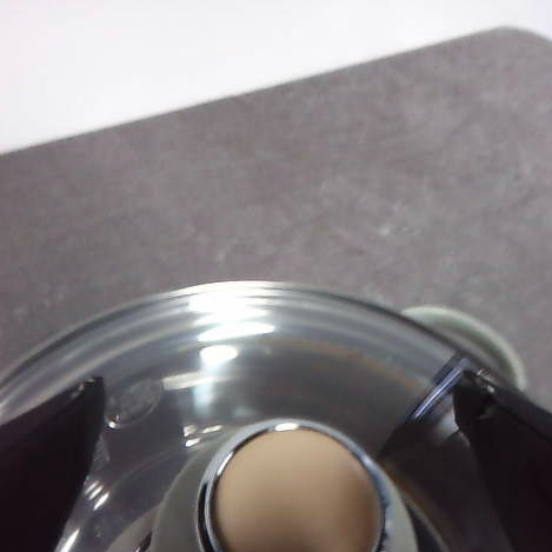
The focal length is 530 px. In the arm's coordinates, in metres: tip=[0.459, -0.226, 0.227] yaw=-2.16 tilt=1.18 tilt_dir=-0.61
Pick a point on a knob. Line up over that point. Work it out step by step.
Knob: pixel (296, 500)
Going straight down, the gripper lands at: (277, 429)
Gap right in the image ≈ 0.005 m
Gap up in the image ≈ -0.018 m
Image right, in the arm's axes = (cos(yaw), sin(yaw)) = (cos(-2.16), sin(-2.16)) = (-0.556, -0.831)
Image up, in the arm's axes = (-sin(yaw), cos(yaw)) = (0.831, -0.556)
Move = gap right * image right + gap up * image up = 0.005 * (-0.556, -0.831) + (-0.018) * (0.831, -0.556) = (-0.018, 0.006) m
Target = tip + move = (0.459, -0.226) + (-0.018, 0.006) = (0.441, -0.220) m
Length of the move = sqrt((-0.018)^2 + 0.006^2) = 0.019 m
Lined up before moving (within 0.02 m)? 0.019 < 0.02, so yes
